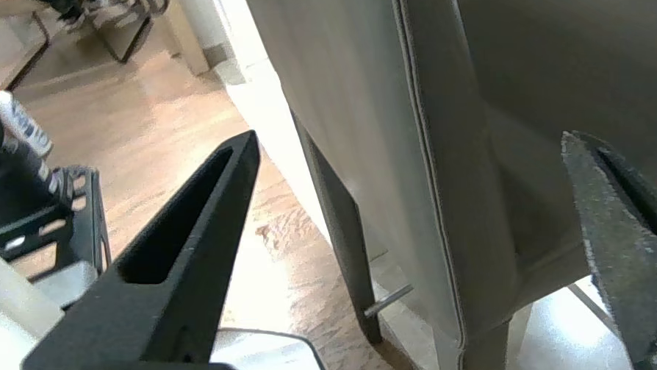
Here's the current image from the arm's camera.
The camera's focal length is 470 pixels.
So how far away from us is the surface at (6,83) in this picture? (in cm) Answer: 205.2
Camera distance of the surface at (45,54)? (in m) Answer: 2.260
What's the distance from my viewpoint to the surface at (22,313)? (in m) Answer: 0.359
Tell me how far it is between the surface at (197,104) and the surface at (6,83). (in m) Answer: 1.005
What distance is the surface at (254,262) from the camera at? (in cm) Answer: 106.6
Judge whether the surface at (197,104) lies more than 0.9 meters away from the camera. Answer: yes
